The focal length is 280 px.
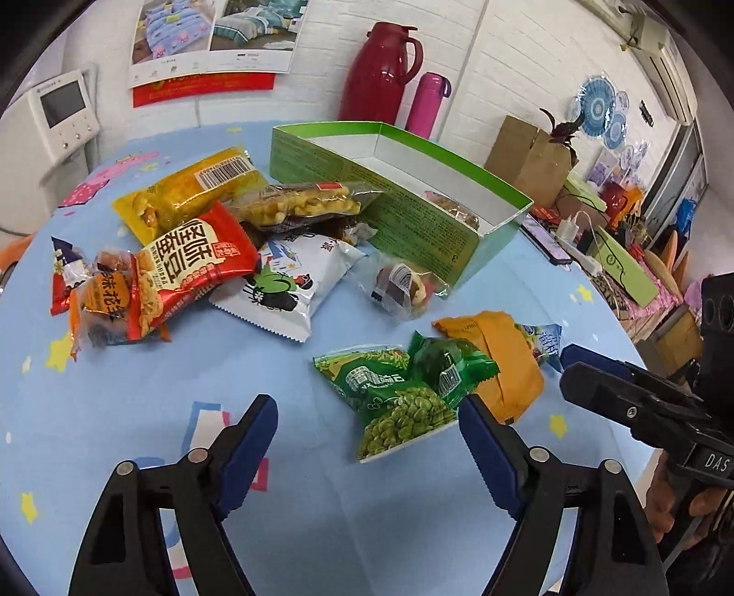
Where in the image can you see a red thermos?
[383,76]

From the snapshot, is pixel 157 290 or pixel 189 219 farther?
pixel 189 219

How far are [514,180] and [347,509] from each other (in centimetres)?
90.3

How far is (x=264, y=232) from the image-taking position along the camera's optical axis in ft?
0.66

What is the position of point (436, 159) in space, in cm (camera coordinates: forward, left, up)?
(36.5, -10.3, 24.5)

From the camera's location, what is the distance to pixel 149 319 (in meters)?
0.13

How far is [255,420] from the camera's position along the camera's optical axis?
0.291ft

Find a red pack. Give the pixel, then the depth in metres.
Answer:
[193, 271], 0.147 metres

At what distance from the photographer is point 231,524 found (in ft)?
0.34

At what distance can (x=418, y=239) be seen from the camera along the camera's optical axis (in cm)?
22.2

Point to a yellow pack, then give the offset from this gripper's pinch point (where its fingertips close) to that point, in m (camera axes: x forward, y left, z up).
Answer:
(188, 193), offset (0.043, 0.142, 0.138)

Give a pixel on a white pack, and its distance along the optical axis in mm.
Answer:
[294,280], 173 mm

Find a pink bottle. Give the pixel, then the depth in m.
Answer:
(427, 106), 0.486 m

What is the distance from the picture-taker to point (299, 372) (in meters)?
0.17

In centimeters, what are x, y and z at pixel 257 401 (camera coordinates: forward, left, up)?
(10.0, 4.3, -3.1)

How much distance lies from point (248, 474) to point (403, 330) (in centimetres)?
15.0

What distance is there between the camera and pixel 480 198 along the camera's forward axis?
0.35 m

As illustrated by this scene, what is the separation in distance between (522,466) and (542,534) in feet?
0.08

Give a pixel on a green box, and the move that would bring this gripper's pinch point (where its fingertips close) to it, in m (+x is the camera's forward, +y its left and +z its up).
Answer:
(415, 220), offset (0.084, -0.039, 0.117)

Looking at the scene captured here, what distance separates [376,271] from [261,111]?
61.6 cm

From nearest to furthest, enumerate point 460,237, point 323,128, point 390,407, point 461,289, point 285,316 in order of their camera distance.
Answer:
point 390,407 < point 285,316 < point 460,237 < point 461,289 < point 323,128

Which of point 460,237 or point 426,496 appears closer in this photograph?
point 426,496

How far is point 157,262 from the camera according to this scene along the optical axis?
5.87 inches
